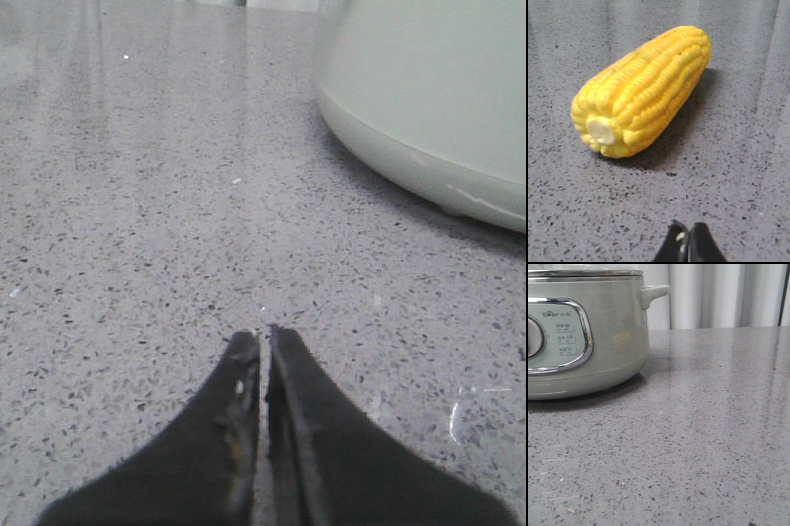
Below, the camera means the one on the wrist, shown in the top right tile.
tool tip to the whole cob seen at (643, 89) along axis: 9.7 centimeters
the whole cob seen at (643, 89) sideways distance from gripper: 2.4 centimeters to the left
